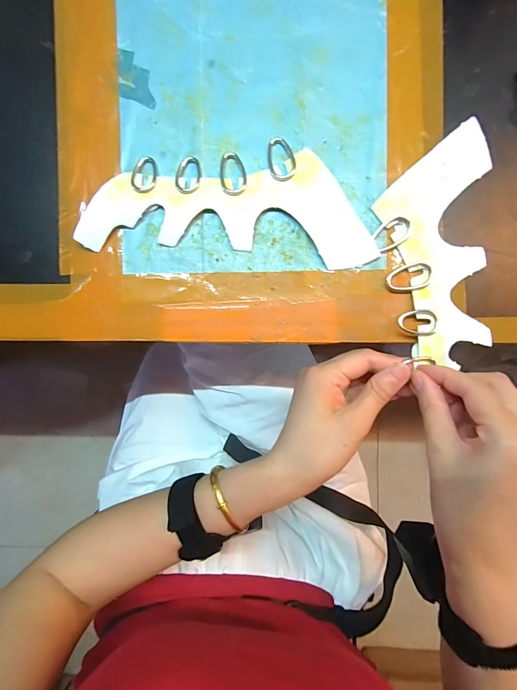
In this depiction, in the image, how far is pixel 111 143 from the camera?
27.2cm

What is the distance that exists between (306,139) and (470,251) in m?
0.147

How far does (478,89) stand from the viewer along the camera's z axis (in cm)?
25.8

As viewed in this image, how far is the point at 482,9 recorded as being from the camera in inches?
10.31

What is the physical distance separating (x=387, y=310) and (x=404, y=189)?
0.090m

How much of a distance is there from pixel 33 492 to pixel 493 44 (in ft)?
4.548

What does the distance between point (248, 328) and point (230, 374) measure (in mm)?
146

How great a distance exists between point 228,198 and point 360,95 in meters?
0.127

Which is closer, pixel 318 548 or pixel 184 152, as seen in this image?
pixel 184 152

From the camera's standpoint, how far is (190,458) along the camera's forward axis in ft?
1.441

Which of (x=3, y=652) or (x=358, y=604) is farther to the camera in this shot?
(x=358, y=604)

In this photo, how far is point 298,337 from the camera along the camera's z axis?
0.266 metres

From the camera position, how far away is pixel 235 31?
0.268m

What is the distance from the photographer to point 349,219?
0.844 feet

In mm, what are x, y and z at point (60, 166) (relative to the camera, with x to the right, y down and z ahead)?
(-156, -141, 275)

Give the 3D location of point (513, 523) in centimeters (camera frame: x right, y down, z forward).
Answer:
(15.0, 10.5, 20.5)

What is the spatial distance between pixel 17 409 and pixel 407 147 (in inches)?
44.93

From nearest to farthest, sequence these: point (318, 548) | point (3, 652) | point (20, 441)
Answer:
point (3, 652), point (318, 548), point (20, 441)

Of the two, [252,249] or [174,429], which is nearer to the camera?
[252,249]

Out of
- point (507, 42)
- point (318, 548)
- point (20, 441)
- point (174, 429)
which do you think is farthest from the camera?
point (20, 441)

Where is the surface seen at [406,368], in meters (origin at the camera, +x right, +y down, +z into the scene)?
(0.105, 0.016, 0.248)

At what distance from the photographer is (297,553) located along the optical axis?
0.360 metres

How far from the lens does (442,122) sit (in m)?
0.259
